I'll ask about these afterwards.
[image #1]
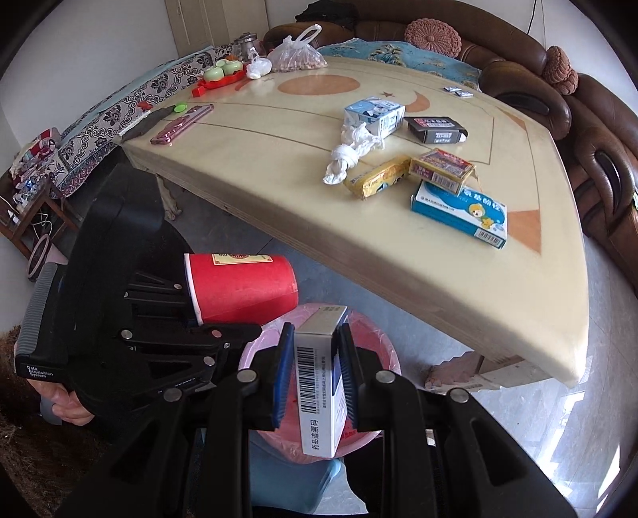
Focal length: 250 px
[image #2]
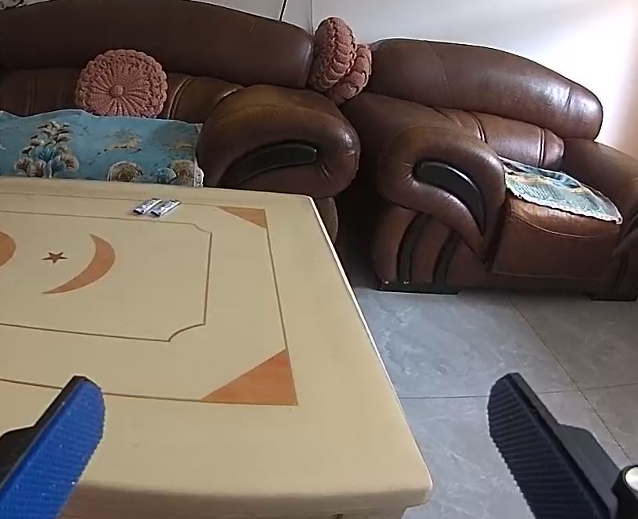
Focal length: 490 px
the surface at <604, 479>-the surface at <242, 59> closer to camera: the surface at <604, 479>
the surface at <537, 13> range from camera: 2185 millimetres
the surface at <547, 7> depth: 2174 millimetres
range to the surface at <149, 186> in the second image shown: 1009 millimetres
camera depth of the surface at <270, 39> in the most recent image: 1884 millimetres
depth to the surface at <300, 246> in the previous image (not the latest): 300 millimetres
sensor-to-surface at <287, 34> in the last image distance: 1912 millimetres
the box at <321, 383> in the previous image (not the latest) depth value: 112 millimetres
